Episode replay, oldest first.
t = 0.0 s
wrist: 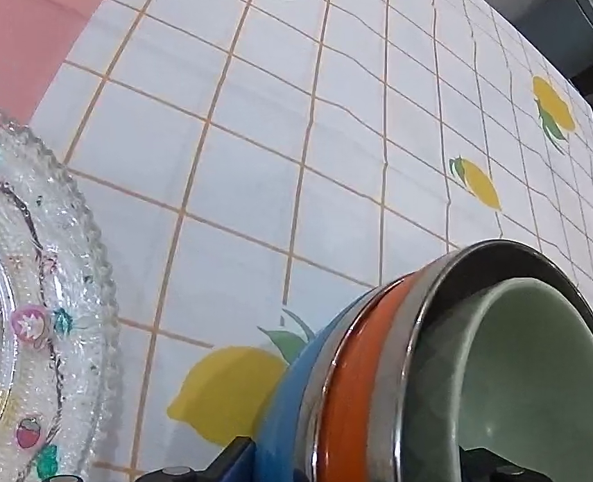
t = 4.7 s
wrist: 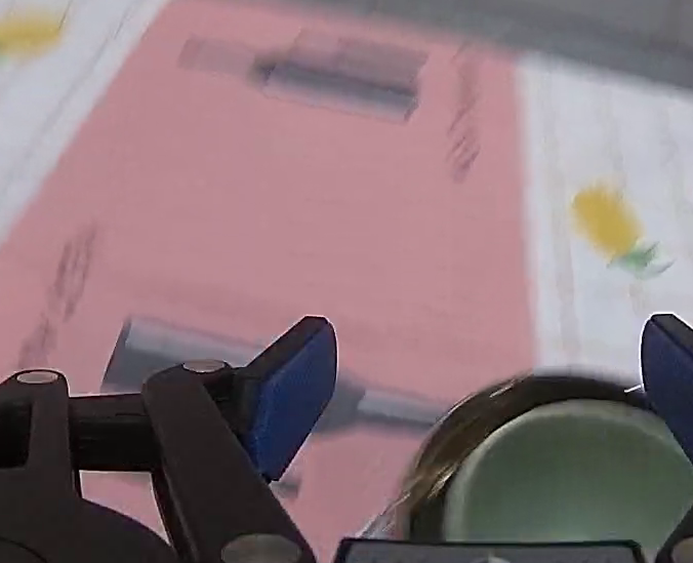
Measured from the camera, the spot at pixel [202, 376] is 105 millimetres away.
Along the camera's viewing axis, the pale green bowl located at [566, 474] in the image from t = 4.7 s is 229 millimetres out.
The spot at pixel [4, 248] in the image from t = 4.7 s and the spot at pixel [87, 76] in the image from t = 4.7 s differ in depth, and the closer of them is the spot at pixel [4, 248] in the image from t = 4.7 s.
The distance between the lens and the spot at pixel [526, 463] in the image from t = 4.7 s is 228 millimetres.
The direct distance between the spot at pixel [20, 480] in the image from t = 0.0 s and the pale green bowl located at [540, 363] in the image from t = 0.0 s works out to 165 millimetres.
